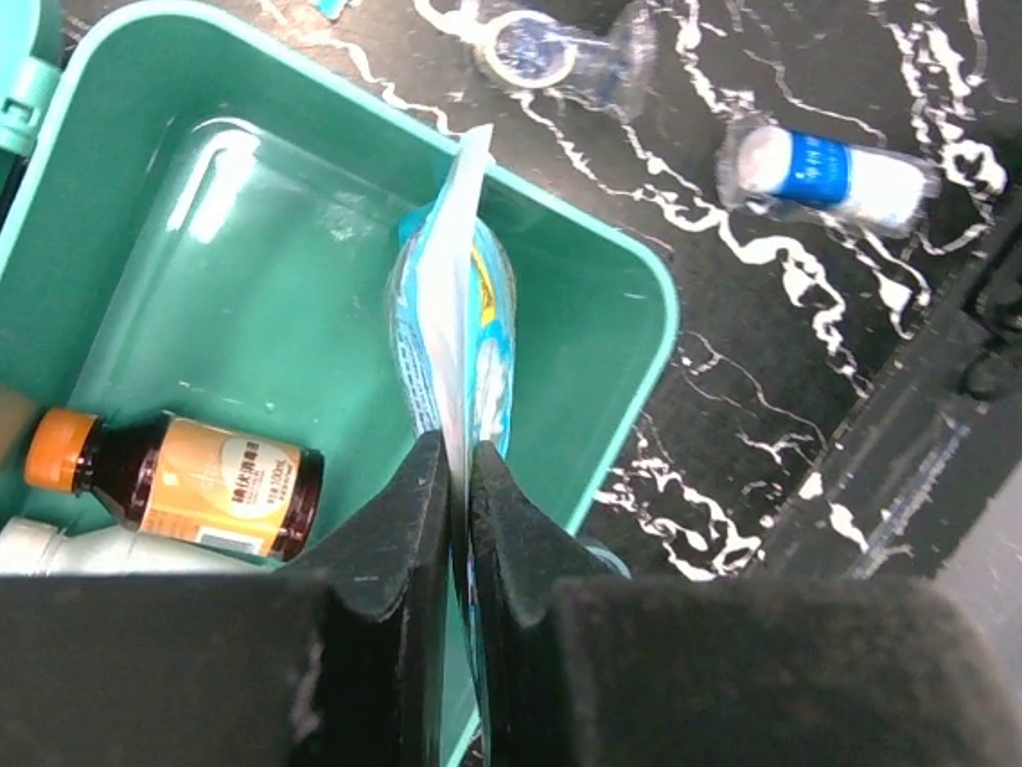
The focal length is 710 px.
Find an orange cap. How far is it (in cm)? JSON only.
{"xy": [63, 428], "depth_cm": 24.1}
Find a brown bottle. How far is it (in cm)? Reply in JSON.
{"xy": [176, 476], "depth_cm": 24.3}
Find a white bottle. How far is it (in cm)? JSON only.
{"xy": [873, 189], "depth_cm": 30.9}
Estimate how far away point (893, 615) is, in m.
0.032
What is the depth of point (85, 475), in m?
0.243
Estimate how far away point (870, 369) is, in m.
0.368
